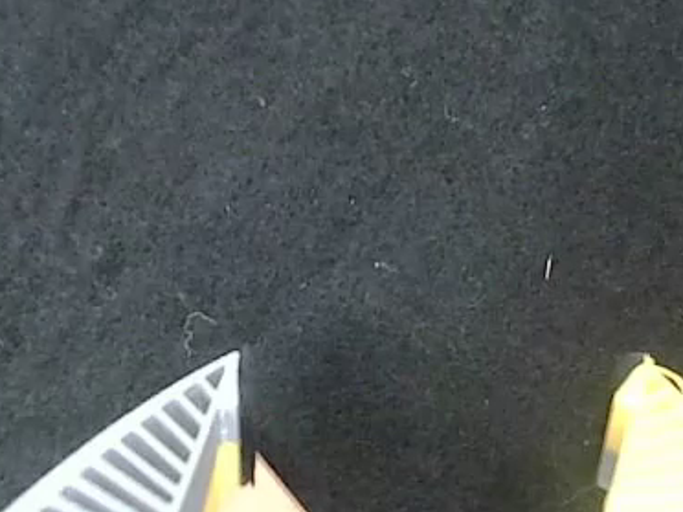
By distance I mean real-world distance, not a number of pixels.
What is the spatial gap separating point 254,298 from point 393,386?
0.03m

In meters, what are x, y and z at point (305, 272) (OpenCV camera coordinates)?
(-0.007, 0.003, 0.151)

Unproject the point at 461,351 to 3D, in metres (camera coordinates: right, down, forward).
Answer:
(0.022, 0.018, 0.157)

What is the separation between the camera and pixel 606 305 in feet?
0.53

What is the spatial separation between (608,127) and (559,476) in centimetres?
6.6

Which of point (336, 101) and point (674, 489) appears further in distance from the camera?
point (336, 101)

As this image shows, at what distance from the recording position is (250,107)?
149 mm

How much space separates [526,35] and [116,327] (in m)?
0.09

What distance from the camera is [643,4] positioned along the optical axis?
6.32 inches

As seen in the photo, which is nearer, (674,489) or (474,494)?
(674,489)

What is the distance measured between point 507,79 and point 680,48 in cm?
3.4

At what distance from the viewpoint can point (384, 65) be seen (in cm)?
15.3

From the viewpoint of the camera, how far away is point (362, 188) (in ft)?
0.50

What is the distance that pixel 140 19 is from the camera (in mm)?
145

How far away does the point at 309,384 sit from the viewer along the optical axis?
15.2 cm

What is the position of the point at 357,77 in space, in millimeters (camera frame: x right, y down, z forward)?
(3, -32, 152)

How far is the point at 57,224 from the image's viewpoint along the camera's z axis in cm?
14.4

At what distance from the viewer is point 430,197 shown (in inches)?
6.10

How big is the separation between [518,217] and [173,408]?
7.6 centimetres

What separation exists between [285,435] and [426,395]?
2.7 cm
